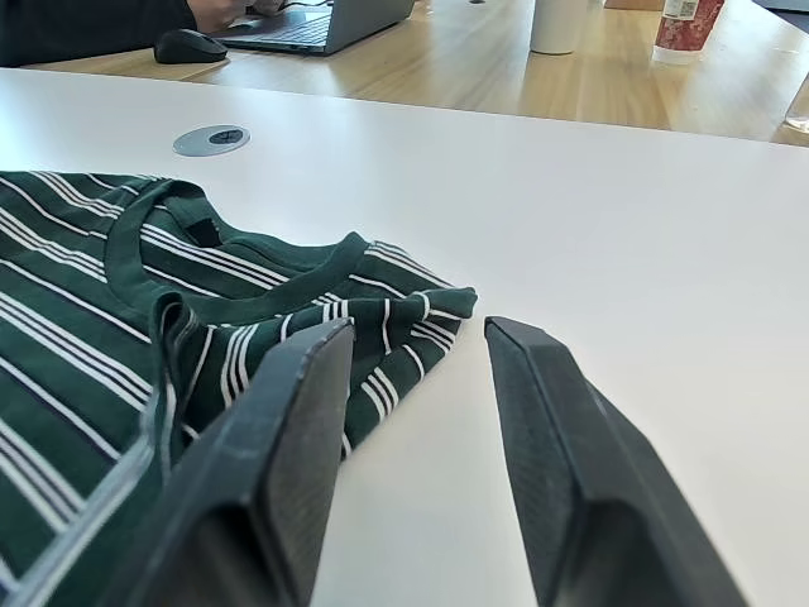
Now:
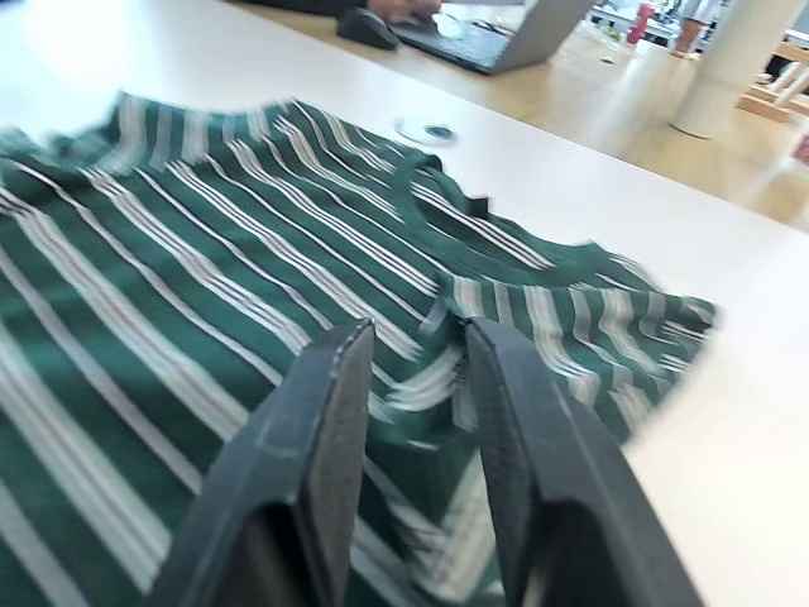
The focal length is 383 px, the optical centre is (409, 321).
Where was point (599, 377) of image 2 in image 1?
hidden
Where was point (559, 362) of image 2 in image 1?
hidden
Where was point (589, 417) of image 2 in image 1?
on the gripper
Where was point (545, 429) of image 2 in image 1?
on the gripper
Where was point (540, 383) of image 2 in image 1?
on the gripper
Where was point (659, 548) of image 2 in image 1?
on the gripper
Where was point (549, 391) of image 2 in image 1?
on the gripper
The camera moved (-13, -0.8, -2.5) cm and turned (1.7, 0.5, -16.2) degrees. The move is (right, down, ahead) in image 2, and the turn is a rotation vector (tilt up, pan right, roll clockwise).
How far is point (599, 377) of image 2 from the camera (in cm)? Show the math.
Match in image 1: hidden, so can't triangulate
Depth ≈ 17.0 cm
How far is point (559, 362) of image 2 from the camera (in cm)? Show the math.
Match in image 1: hidden, so can't triangulate
Depth ≈ 17.4 cm
